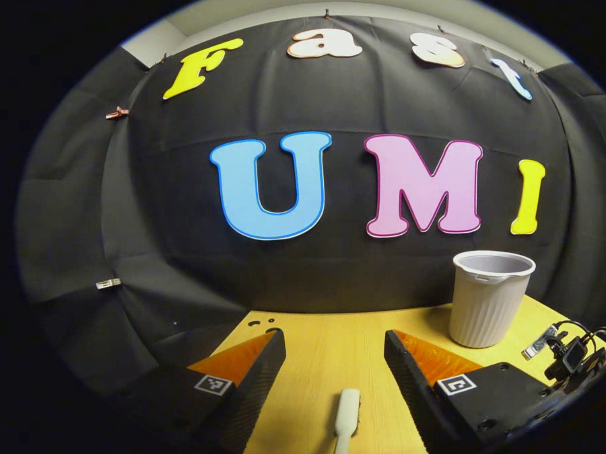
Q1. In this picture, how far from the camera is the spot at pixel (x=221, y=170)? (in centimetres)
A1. 47.9

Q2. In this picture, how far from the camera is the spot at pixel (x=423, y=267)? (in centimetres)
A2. 47.6

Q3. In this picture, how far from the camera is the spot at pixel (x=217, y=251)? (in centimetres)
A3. 54.3

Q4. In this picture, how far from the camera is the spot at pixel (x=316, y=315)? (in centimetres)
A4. 58.1

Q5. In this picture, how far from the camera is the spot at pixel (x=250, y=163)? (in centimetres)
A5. 46.4

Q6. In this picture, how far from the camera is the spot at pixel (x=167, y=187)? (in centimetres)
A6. 51.4

